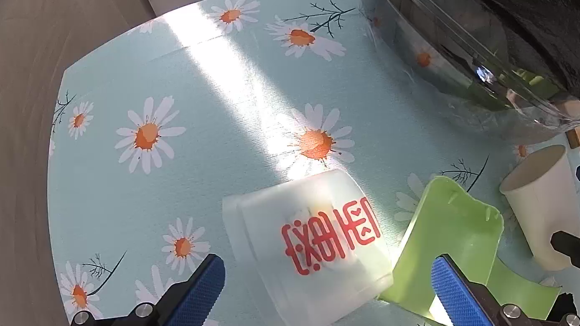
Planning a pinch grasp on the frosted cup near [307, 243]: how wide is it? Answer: ~5.3 cm
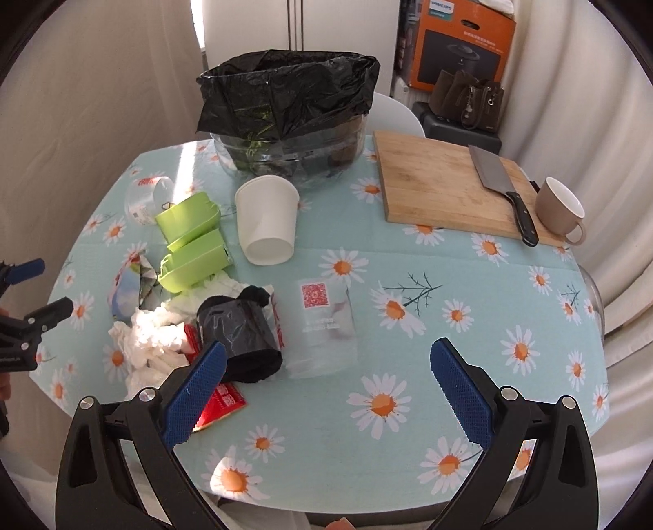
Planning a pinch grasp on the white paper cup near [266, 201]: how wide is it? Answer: ~6.9 cm
